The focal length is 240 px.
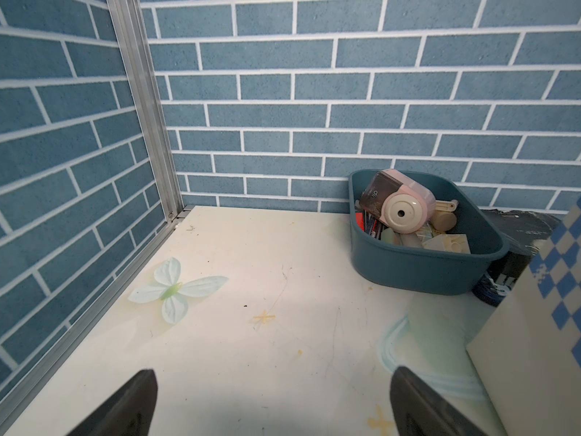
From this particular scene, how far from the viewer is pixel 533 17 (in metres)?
0.364

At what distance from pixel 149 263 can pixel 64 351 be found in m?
0.129

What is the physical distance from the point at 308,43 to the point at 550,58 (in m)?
0.335

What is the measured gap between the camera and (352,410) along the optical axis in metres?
0.195

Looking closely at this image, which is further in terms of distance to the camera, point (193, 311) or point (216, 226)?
point (216, 226)

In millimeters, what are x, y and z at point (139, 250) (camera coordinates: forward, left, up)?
(430, 282, -57)

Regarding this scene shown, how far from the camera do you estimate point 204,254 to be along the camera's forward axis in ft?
1.162

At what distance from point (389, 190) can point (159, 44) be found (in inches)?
16.81

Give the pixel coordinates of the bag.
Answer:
(572, 302)

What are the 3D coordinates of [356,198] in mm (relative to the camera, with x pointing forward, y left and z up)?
(470, -121, 32)

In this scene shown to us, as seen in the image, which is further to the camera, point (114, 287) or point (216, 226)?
point (216, 226)

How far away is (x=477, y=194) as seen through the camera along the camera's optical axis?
1.555 feet

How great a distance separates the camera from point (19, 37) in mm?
246

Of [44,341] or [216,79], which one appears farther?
[216,79]

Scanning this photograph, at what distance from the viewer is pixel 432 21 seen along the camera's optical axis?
0.372 metres

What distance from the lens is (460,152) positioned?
0.446 metres

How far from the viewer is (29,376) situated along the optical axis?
0.774 ft

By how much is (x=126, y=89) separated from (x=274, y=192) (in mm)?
298
